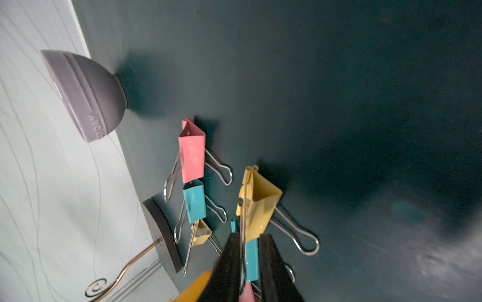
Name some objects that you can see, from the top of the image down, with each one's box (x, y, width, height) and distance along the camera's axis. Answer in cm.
1. pink binder clip: [164, 118, 69, 84]; 15.1 cm
2. yellow binder clip: [239, 165, 43, 77]; 10.1 cm
3. teal binder clip: [183, 179, 24, 44]; 17.8 cm
4. yellow binder clip: [192, 219, 20, 27]; 21.0 cm

